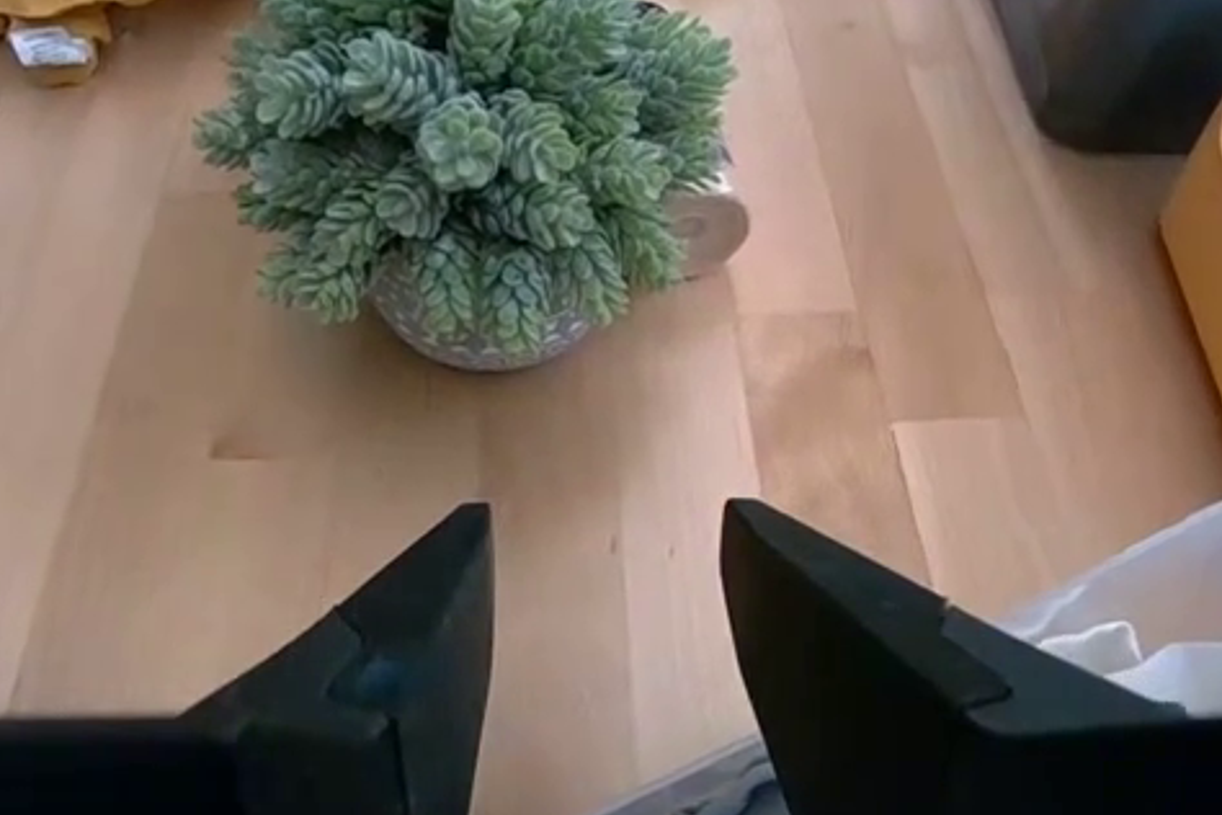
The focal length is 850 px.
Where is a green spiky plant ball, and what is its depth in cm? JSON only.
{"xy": [465, 119], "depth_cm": 19.2}
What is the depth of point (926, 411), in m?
0.288
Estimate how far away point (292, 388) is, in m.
0.306
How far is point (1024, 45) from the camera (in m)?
0.365
